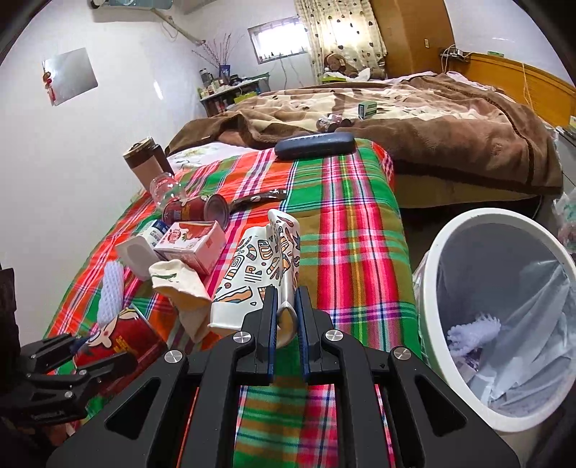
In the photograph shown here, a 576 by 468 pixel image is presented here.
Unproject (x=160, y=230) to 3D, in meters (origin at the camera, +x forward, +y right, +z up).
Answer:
(0.247, -0.152, 0.011)

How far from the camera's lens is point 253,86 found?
1942mm

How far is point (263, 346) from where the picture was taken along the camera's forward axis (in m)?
0.07

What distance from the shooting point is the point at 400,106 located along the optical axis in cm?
74.4

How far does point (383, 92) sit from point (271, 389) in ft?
4.88

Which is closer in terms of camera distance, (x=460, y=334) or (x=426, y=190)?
(x=460, y=334)

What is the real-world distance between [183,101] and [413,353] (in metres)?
2.42

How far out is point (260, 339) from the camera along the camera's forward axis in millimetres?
77

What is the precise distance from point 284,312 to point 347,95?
4.335 feet

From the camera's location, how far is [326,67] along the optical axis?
1888 millimetres

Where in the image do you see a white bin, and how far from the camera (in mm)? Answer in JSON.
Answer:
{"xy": [450, 252], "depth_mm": 179}

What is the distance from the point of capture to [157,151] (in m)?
0.40

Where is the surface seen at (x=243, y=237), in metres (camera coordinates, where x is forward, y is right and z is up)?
(0.166, -0.029, 0.001)

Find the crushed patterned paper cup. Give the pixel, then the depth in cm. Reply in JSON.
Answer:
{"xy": [259, 274], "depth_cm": 14.1}

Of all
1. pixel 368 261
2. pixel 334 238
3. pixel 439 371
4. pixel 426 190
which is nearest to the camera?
pixel 439 371

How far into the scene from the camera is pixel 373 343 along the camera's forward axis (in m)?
0.13

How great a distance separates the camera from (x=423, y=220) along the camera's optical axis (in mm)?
751

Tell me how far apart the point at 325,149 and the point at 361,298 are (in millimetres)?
274

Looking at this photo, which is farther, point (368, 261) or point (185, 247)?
point (185, 247)
